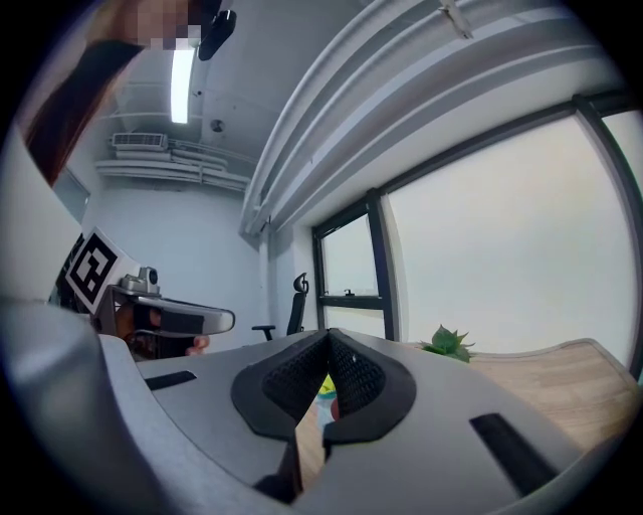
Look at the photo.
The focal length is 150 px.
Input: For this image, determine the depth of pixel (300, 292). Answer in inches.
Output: 52.8
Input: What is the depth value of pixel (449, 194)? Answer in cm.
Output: 75.7
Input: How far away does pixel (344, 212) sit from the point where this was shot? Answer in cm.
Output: 146.5
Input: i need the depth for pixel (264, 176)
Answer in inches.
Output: 46.1
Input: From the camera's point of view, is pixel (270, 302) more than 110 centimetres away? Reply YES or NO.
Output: YES
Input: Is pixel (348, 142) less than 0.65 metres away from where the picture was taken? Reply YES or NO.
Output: NO
